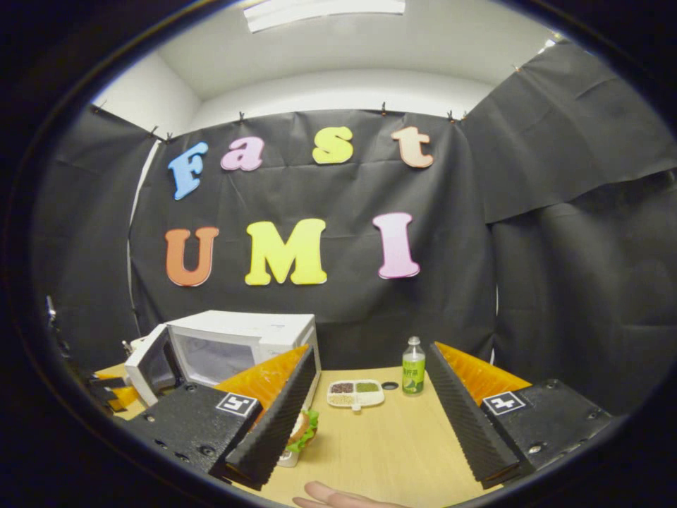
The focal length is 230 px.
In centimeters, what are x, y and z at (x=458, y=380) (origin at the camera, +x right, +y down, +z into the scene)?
(5.5, 6.9, 8.0)

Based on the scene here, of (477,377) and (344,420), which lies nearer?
(477,377)

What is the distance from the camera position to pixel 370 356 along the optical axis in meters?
0.82

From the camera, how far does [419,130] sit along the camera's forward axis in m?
0.92

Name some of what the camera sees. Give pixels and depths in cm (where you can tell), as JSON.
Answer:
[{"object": "food", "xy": [301, 426]}, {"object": "worktop", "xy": [375, 445]}, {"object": "microwave oven", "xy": [242, 339], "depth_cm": 50.5}, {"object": "green bottle", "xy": [413, 366], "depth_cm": 49.3}]

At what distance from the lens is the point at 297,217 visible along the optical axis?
914 millimetres

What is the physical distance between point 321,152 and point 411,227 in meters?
0.56

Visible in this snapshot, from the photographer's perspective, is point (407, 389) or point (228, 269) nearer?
point (407, 389)

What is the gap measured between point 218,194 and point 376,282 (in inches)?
33.05

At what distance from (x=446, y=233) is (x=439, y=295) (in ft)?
0.97

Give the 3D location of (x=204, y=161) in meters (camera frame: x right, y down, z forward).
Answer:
(-0.679, -0.513, 0.890)

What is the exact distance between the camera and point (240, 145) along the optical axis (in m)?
0.94

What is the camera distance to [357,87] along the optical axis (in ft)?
3.69

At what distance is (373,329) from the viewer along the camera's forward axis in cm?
83.3

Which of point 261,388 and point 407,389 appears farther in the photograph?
point 407,389

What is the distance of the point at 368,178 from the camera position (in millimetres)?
913

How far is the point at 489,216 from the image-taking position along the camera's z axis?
77.8cm

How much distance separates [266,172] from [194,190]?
0.37m
